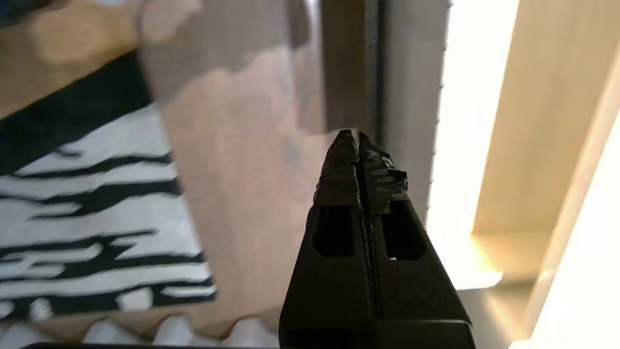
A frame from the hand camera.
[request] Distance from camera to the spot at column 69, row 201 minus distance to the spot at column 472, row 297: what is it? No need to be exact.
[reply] 32cm.
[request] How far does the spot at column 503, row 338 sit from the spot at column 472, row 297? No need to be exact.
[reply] 6cm.
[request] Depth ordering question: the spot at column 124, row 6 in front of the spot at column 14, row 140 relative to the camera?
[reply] Yes.
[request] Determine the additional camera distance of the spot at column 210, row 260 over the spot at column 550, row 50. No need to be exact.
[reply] 52cm.
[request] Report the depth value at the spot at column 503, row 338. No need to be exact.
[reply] 33cm.
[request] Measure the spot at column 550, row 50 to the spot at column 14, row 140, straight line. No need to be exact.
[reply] 80cm.
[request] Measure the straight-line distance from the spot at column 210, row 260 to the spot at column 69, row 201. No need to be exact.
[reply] 30cm.
